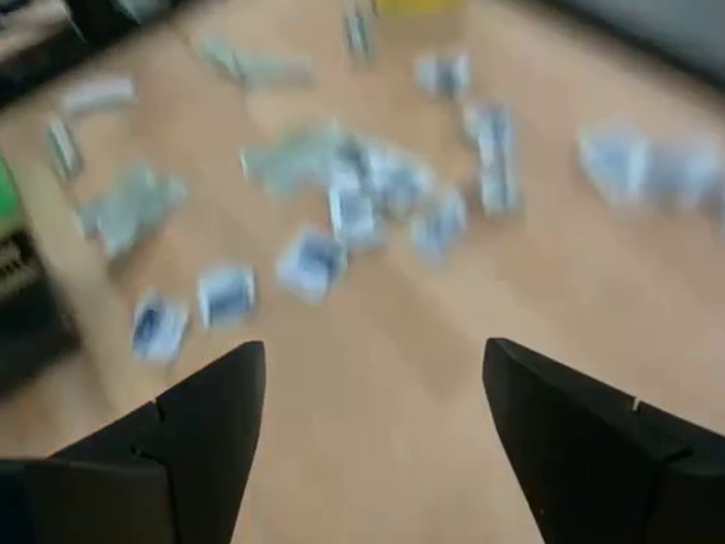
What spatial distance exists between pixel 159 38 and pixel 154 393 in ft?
1.45

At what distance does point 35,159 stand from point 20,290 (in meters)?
0.18

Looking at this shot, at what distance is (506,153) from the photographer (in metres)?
0.42

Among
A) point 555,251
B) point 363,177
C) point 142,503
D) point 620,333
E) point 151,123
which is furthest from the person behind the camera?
point 151,123

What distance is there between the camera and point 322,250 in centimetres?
39.6

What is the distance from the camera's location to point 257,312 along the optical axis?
1.229ft

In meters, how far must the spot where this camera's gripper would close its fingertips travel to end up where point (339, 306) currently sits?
0.26

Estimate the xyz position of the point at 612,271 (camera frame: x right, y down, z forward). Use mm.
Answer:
(175, 0, 359)

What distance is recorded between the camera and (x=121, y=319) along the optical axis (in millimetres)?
386

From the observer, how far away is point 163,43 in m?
0.57

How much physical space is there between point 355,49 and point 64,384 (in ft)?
1.37

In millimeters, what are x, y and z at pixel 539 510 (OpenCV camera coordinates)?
(30, 41, 86)

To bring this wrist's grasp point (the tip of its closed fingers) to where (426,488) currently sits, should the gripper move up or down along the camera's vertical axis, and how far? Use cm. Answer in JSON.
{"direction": "down", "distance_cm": 11.2}

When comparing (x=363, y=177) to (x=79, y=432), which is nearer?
(x=79, y=432)

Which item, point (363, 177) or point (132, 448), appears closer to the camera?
point (132, 448)

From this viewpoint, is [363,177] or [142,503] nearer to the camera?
[142,503]

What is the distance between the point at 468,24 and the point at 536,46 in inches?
2.93

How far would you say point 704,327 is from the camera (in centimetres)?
33.1

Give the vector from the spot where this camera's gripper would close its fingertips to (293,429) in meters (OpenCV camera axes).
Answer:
(-0.049, 0.087, 0.217)

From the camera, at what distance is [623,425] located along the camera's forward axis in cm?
6.9

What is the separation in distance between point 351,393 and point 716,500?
292 mm

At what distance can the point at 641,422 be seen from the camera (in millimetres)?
70

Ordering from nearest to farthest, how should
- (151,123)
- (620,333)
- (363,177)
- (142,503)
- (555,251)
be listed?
1. (142,503)
2. (620,333)
3. (555,251)
4. (363,177)
5. (151,123)

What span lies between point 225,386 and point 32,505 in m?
0.04

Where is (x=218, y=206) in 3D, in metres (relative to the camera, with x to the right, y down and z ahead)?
(-0.130, -0.059, 0.434)

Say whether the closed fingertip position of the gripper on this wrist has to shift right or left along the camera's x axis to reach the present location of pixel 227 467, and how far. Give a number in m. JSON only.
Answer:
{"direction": "left", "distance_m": 0.024}

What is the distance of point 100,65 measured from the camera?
0.56 metres
